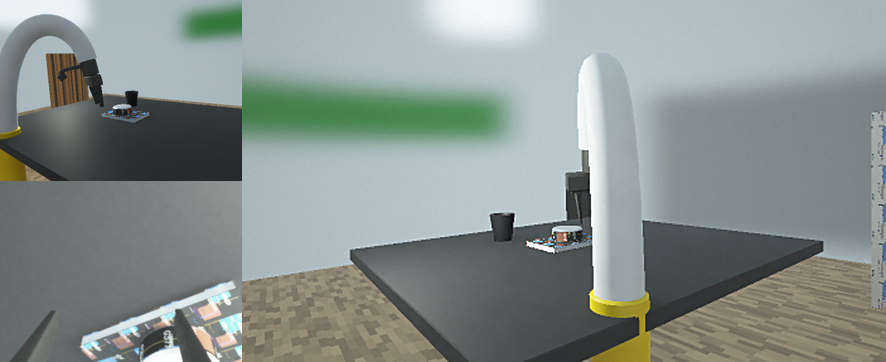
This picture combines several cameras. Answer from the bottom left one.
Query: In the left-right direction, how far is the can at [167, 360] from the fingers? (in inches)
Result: Right by 1.7 in.
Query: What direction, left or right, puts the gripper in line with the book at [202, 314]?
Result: Right.
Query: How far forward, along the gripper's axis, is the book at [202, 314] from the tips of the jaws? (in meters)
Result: About 0.071 m.
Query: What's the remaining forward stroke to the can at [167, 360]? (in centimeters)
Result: About 4.4 cm.
